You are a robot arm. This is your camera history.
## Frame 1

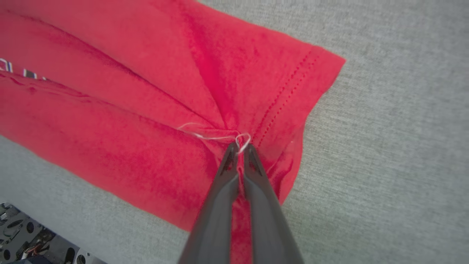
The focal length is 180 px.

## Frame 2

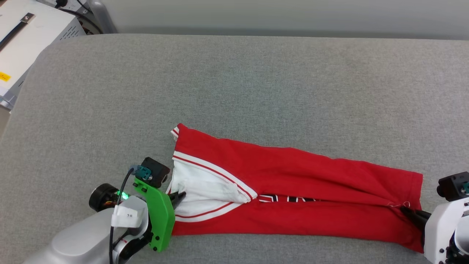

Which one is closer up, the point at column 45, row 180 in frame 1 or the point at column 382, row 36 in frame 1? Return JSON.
{"value": "point at column 382, row 36 in frame 1"}
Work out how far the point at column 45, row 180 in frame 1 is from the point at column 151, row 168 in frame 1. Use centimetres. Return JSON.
{"value_cm": 9.8}
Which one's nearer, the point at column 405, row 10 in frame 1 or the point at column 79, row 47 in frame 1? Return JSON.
{"value": "point at column 405, row 10 in frame 1"}
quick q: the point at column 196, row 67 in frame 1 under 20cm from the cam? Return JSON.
{"value": true}
